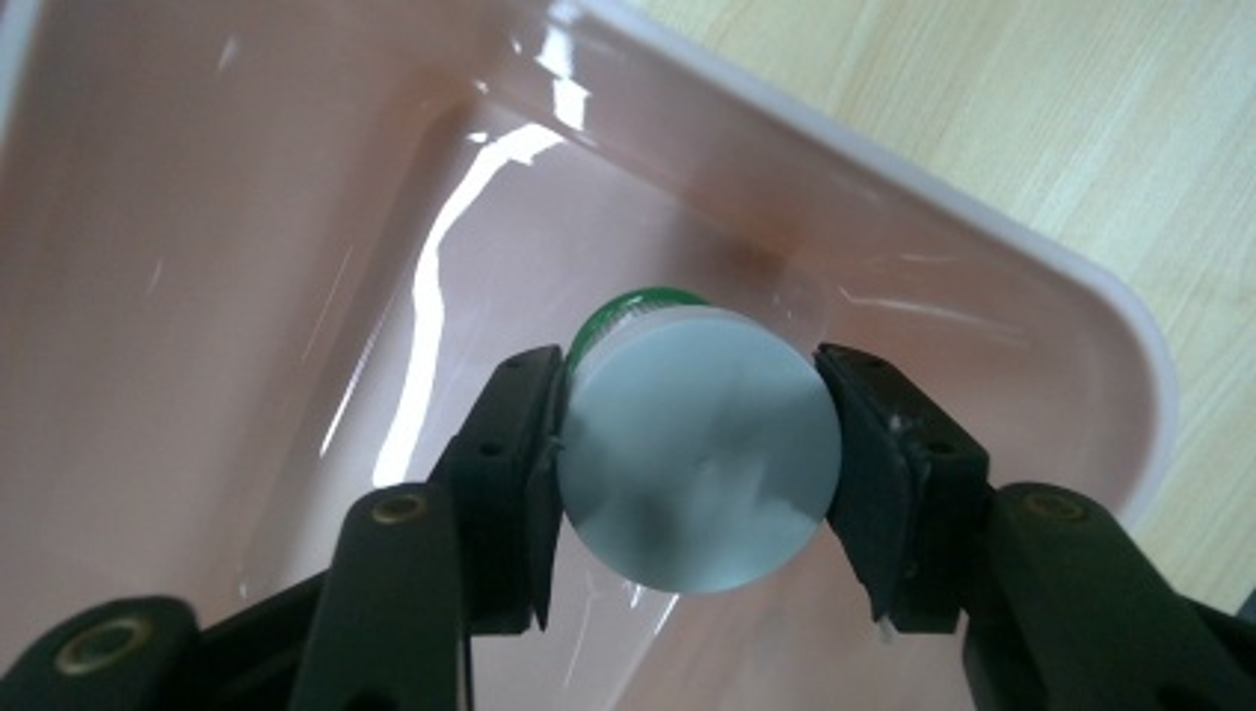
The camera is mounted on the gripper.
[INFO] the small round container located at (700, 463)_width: 3.9 cm.
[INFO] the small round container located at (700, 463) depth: 8.8 cm.
